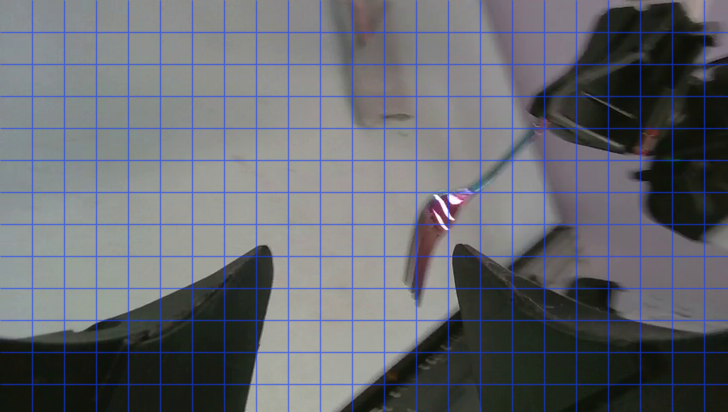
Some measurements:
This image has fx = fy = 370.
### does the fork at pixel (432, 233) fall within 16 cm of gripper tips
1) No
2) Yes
2

